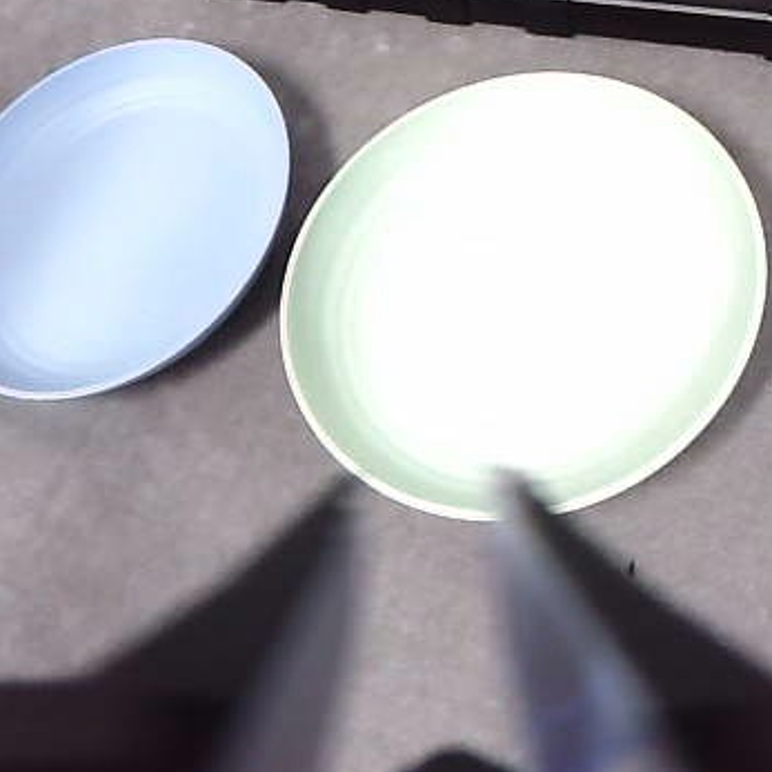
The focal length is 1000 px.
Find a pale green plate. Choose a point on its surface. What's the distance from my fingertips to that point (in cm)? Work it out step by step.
Where the fingertips would meet: pixel (441, 495), depth ≈ 13.4 cm
Pale green plate: pixel (526, 292), depth ≈ 42.7 cm
Ahead = object depth - fingertip depth = 42.7 - 13.4 = 29.3 cm
Right of the fingertips ≈ 3.6 cm
Down from the fingertips ≈ -3.0 cm
Distance = √(ahead² + right² + down²) = √(29.3² + 3.6² + (-3.0)²) = 29.7 cm
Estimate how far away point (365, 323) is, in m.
0.444
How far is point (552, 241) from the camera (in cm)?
43.4
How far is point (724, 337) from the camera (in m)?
0.389
